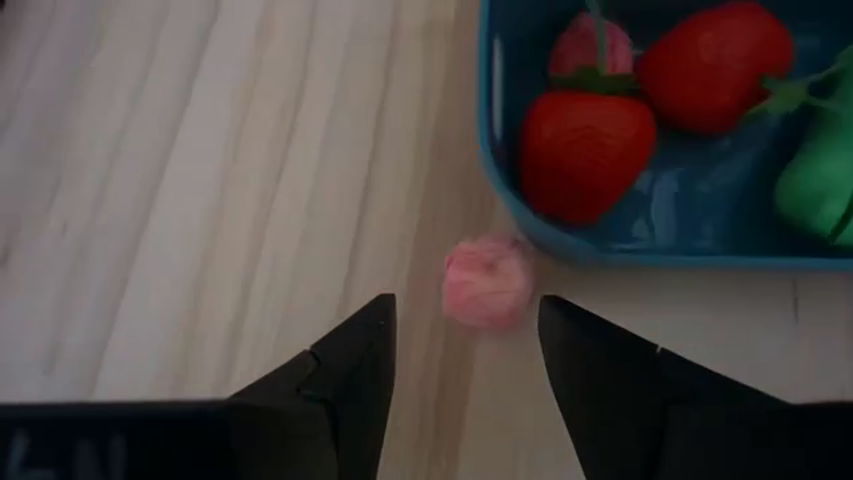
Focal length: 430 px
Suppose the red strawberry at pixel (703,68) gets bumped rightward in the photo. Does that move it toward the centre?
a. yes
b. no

b

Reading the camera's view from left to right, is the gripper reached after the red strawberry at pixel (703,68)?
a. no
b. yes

a

